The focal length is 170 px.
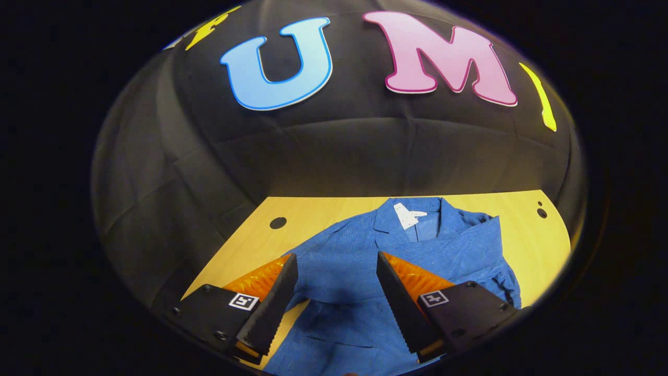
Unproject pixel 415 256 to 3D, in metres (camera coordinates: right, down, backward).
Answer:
(0.159, 0.146, -0.282)

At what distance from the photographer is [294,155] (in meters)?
0.462

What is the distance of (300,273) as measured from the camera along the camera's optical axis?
293 millimetres

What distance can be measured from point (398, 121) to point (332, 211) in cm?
32.8

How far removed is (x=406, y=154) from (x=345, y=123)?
0.178 metres

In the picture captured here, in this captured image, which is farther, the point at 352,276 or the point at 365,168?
the point at 365,168

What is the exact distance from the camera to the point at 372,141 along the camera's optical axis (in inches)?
15.26

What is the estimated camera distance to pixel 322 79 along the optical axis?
0.296 metres

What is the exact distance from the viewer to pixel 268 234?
1.431ft

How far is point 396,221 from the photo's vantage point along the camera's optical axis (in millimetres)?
394

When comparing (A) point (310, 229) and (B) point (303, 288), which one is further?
(A) point (310, 229)

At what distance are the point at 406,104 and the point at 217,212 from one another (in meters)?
0.801

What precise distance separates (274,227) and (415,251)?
1.252ft

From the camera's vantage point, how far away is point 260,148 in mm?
456

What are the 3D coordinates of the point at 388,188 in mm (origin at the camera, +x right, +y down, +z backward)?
(158, -10, -476)

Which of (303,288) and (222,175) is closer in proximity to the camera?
(303,288)

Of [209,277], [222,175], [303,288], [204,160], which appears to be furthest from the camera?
[222,175]

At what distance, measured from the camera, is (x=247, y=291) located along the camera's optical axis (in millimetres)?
76

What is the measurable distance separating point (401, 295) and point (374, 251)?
252 mm

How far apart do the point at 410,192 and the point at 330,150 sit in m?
0.274

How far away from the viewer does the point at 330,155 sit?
44.2cm

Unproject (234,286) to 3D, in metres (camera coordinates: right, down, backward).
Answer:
(-0.067, 0.071, -0.078)

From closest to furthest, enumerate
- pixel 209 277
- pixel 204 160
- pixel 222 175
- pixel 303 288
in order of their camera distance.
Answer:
pixel 303 288 < pixel 209 277 < pixel 204 160 < pixel 222 175
